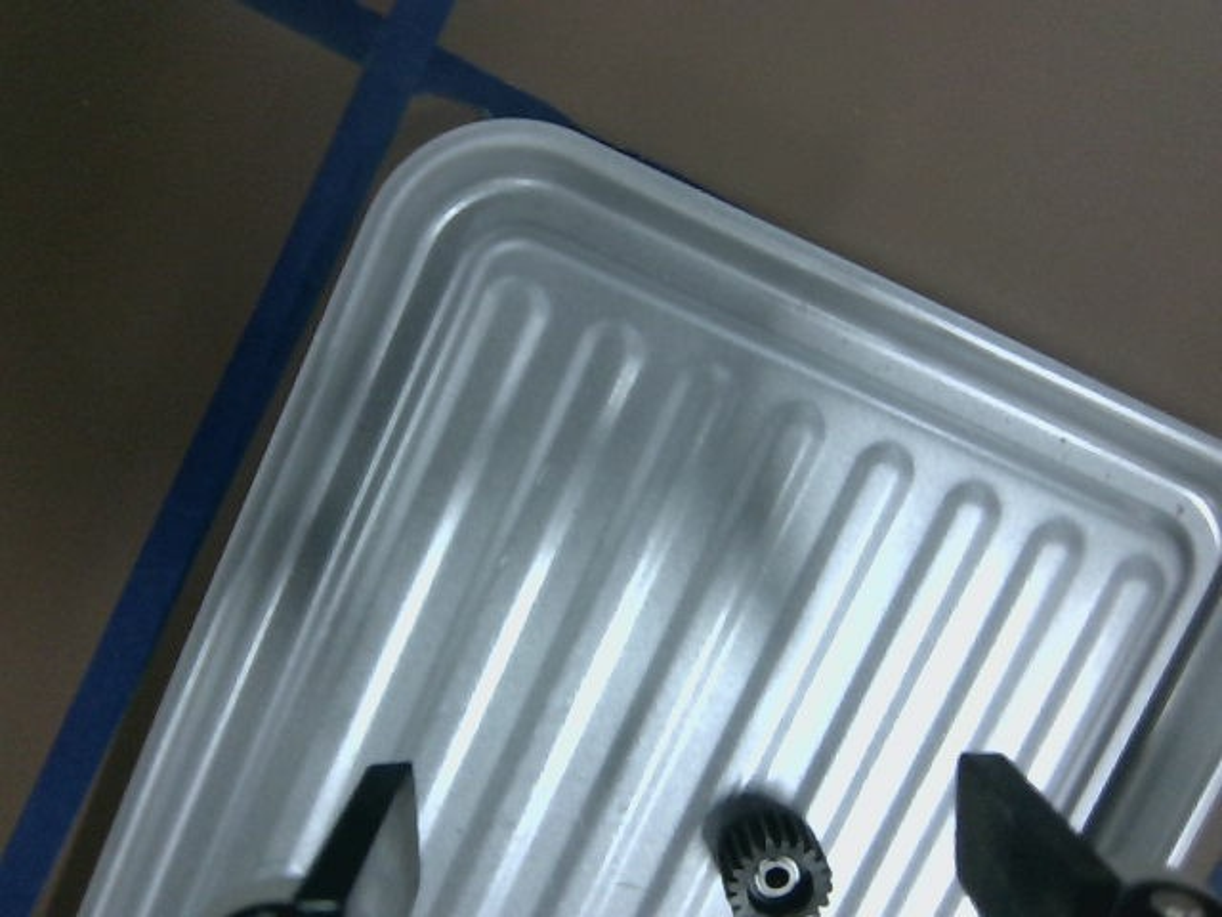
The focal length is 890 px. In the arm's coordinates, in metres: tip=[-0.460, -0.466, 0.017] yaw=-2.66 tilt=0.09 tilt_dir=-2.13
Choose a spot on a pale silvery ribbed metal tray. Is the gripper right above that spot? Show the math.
Pale silvery ribbed metal tray: pixel (646, 514)
Spot straight below the gripper: (664, 730)
Gap right in the picture ~ -0.003 m
Gap up in the picture ~ 0.046 m
Picture right, in the arm's axes = (cos(yaw), sin(yaw)) = (cos(-2.66), sin(-2.66)) = (-0.886, -0.463)
Picture up, in the arm's axes = (-sin(yaw), cos(yaw)) = (0.463, -0.886)
Move = gap right * picture right + gap up * picture up = -0.003 * (-0.886, -0.463) + 0.046 * (0.463, -0.886) = (0.024, -0.039) m
Goal = tip + move = (-0.460, -0.466) + (0.024, -0.039) = (-0.436, -0.505) m
Length of the move = sqrt(0.024**2 + (-0.039)**2) = 0.046 m
Lined up (within 0.02 m)? 0.046 >= 0.02, so no
